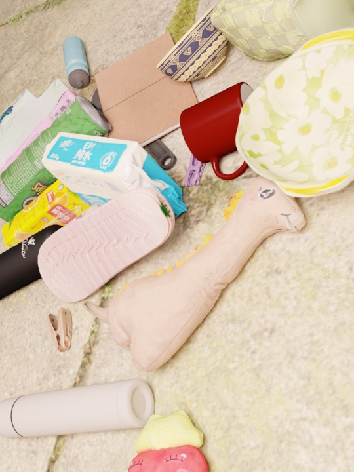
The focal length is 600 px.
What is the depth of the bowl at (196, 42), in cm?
83.7
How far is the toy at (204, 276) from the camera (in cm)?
68.8
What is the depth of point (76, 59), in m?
1.070
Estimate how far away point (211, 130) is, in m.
0.701
